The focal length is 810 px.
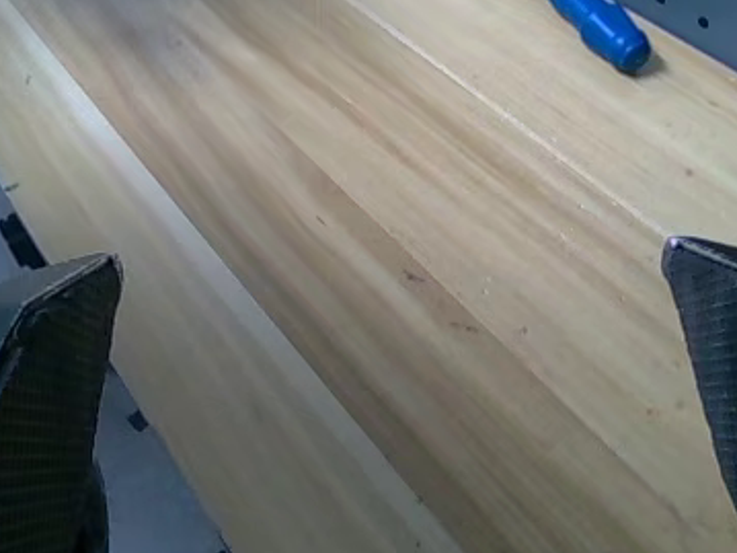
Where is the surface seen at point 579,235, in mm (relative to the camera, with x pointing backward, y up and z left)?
(-312, 16, -80)

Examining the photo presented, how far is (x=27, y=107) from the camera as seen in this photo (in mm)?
365

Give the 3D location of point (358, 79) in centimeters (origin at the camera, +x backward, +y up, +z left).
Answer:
(-36.9, 9.2, 0.5)

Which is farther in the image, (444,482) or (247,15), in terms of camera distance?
(247,15)

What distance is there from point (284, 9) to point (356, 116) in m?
0.089

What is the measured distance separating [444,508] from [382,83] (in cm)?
19.7

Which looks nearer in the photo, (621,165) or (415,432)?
(415,432)

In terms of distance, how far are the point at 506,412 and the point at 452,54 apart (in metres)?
0.183

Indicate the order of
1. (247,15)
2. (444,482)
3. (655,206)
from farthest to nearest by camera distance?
(247,15) > (655,206) > (444,482)

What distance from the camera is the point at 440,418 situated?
0.269 metres

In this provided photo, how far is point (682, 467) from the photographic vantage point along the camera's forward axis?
0.258 metres

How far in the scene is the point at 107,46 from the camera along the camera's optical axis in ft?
1.276

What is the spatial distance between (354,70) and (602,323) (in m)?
0.165

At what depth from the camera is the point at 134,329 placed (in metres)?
0.292

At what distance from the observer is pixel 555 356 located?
0.924ft

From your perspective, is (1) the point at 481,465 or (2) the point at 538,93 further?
(2) the point at 538,93

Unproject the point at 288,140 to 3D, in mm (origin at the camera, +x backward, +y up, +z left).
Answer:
(-346, 59, 35)

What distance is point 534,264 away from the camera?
1.001ft

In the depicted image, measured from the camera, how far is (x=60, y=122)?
1.175 ft

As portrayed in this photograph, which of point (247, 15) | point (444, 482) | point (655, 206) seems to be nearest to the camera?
point (444, 482)

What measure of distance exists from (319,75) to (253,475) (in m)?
0.194

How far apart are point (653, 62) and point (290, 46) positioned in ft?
0.556

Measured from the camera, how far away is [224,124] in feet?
1.161
